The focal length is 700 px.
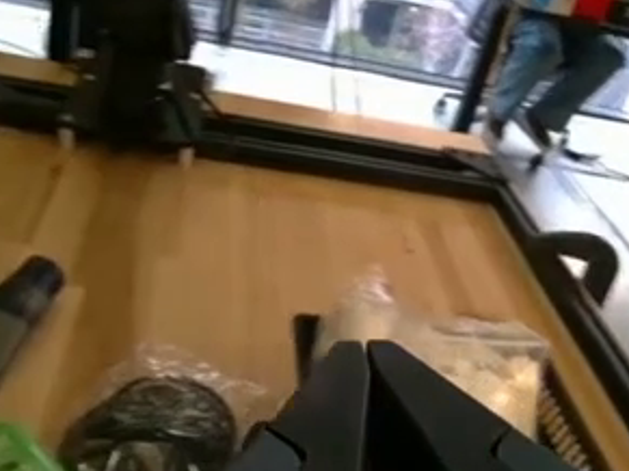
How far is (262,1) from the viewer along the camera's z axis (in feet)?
11.400

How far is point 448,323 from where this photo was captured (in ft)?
1.307

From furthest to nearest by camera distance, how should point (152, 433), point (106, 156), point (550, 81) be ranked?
point (550, 81) → point (106, 156) → point (152, 433)

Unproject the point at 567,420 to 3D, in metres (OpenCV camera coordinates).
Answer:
(0.137, 0.101, 0.381)

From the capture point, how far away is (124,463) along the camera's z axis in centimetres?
33.9

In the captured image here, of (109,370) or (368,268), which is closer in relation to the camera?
(109,370)

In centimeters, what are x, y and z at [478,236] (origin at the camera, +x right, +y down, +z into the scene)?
(15.2, 0.1, 65.3)

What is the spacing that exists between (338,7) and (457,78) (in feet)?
2.318

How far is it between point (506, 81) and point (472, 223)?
7.872 feet

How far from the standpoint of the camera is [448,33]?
3.517 metres

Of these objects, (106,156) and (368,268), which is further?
(106,156)

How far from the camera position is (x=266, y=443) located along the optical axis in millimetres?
70

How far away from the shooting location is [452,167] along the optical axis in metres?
0.745

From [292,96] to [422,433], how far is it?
316.5 cm

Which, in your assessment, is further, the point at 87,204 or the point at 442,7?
the point at 442,7

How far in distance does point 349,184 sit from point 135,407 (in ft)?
1.213

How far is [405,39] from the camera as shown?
3532mm

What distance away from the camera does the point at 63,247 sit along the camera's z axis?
0.496m

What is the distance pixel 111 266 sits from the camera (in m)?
0.489

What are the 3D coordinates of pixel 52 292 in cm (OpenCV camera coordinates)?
(-16.0, 3.5, 42.6)

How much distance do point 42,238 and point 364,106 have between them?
285.0cm

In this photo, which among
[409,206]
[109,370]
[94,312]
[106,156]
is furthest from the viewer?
[409,206]

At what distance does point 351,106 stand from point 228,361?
2873mm
